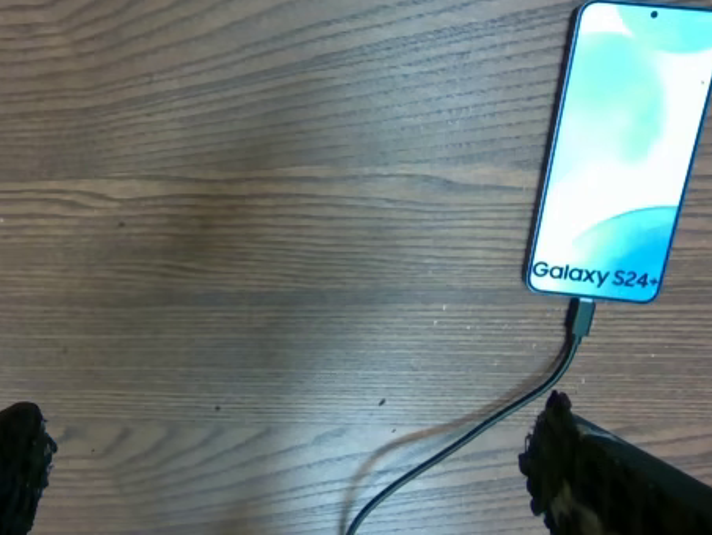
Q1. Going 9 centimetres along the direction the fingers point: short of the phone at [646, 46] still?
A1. Yes

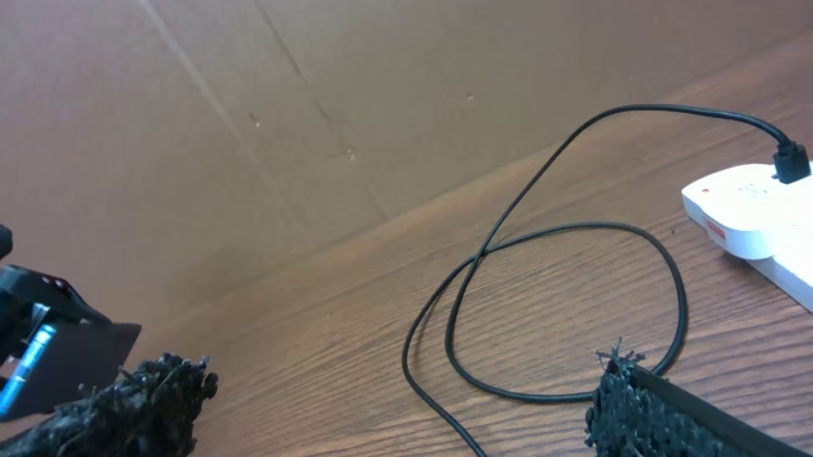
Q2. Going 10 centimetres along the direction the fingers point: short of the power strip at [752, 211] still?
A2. Yes

